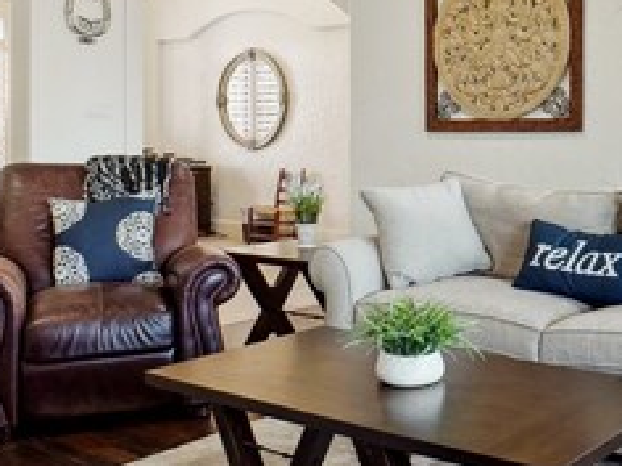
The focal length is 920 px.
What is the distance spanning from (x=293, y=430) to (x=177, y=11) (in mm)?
8040

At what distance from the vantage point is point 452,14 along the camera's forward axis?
18.7 ft

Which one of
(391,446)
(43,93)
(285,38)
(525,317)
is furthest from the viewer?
(285,38)

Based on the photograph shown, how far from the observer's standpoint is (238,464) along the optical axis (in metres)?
2.87

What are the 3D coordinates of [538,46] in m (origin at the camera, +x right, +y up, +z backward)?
(1.37, 1.12, -5.30)

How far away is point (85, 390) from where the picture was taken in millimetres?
3955

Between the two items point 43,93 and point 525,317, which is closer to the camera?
point 525,317

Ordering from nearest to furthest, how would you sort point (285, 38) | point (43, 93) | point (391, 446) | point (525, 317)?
1. point (391, 446)
2. point (525, 317)
3. point (43, 93)
4. point (285, 38)

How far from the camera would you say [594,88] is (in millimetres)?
5083

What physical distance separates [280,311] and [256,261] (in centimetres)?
32

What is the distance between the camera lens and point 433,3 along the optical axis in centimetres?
578

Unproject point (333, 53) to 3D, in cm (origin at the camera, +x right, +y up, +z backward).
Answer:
(24, 186, -946)

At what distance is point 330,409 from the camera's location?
2475 mm

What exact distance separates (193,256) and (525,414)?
87.3 inches

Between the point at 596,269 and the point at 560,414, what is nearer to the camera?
the point at 560,414

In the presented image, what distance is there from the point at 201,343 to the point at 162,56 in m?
7.77

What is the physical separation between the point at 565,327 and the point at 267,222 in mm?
6231

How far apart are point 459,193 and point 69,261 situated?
5.88 feet

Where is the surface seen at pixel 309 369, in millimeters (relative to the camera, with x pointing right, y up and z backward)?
(10, -404, -2855)

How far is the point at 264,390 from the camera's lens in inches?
104

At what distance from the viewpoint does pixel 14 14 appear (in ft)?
20.1

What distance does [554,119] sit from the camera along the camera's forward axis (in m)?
5.27
